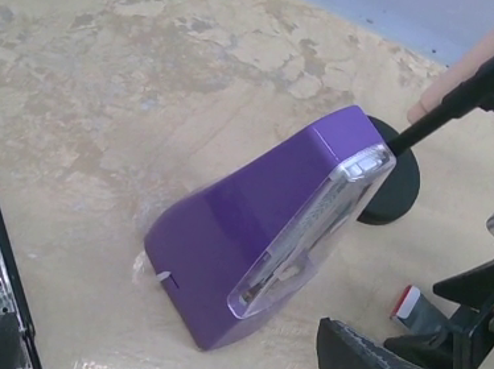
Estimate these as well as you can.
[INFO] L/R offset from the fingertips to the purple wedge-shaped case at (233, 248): 31 mm to the right.
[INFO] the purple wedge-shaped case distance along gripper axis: 126 mm.
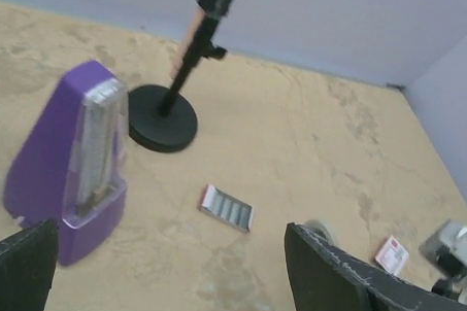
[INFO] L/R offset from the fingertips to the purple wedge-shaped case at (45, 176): 118 mm to the left.
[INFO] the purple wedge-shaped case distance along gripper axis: 144 mm.
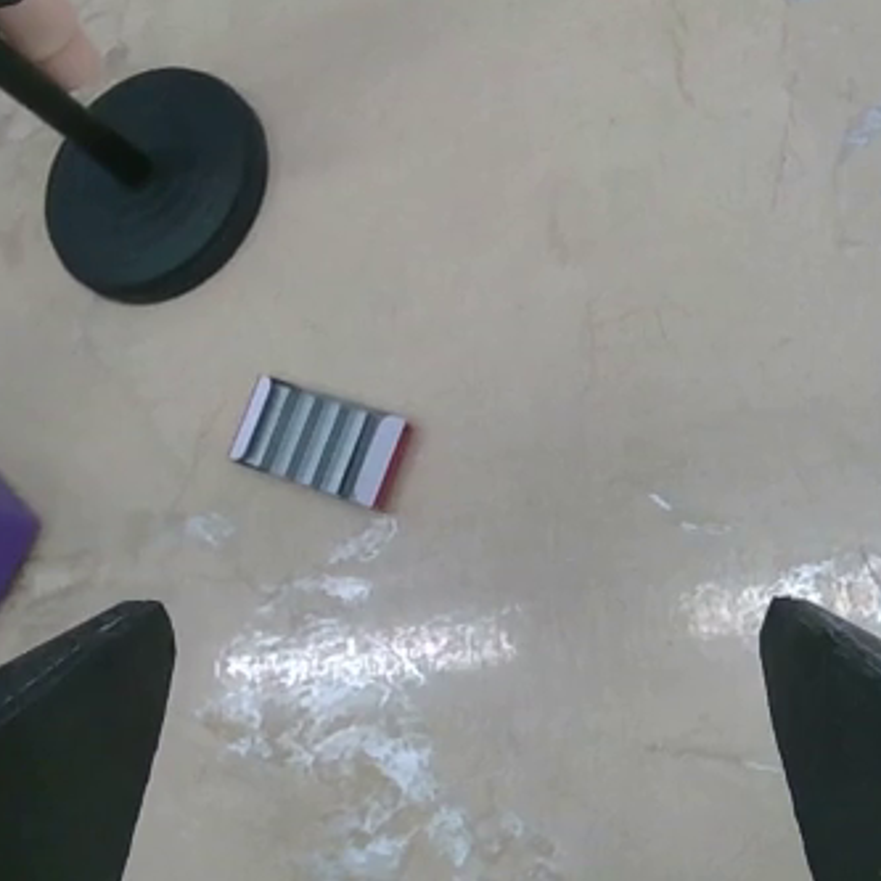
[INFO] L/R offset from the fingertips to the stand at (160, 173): 140 mm to the left.
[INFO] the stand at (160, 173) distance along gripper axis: 333 mm.
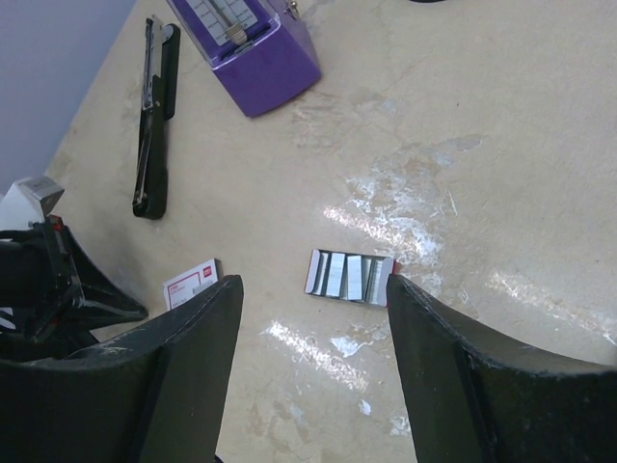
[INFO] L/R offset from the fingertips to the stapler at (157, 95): 193 mm to the left.
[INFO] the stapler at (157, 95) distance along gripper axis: 345 mm.
